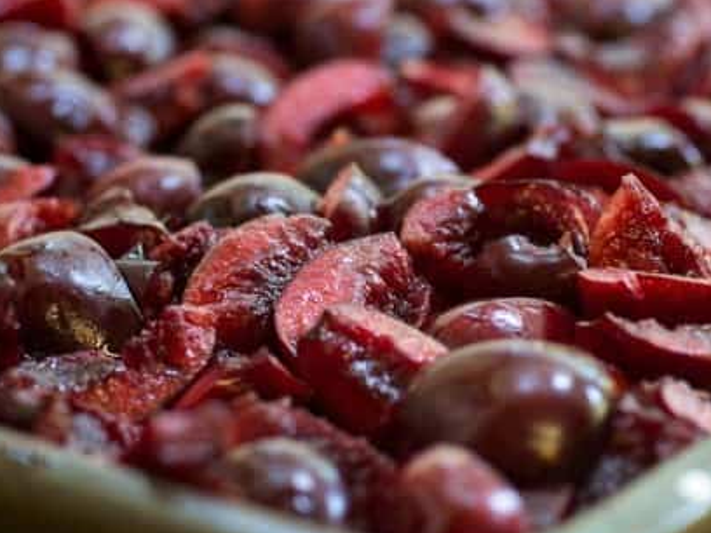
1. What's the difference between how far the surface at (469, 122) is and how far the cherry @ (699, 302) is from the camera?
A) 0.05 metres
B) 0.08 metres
B
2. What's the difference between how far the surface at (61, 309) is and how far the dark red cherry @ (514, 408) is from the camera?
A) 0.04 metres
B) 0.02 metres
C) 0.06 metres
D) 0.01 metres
A
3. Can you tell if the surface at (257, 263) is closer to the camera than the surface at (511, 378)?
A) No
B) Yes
A
